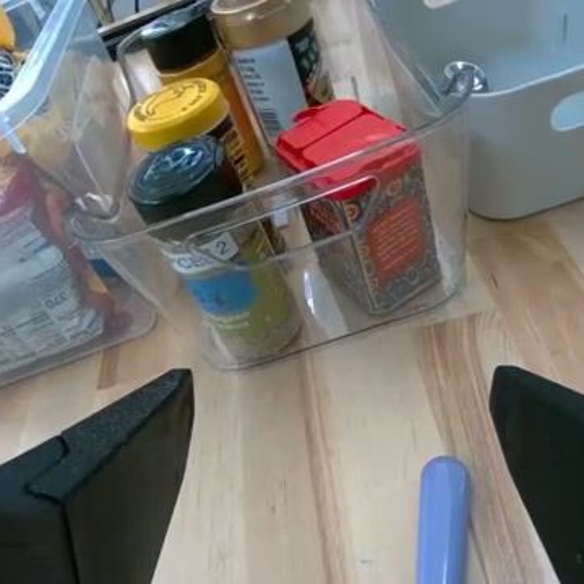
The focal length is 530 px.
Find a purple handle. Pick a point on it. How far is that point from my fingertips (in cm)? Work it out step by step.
Where the fingertips would meet: at (343, 390), depth ≈ 11.0 cm
Purple handle: at (445, 506), depth ≈ 18.8 cm
Ahead = object depth − fingertip depth = 18.8 − 11.0 = 7.8 cm
Right of the fingertips ≈ 4.4 cm
Down from the fingertips ≈ 5.6 cm
Straight-line distance = √(ahead² + right² + down²) = √(7.8² + 4.4² + 5.6²) = 10.6 cm
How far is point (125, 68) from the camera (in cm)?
36.1
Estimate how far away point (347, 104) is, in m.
0.238
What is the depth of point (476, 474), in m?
0.201
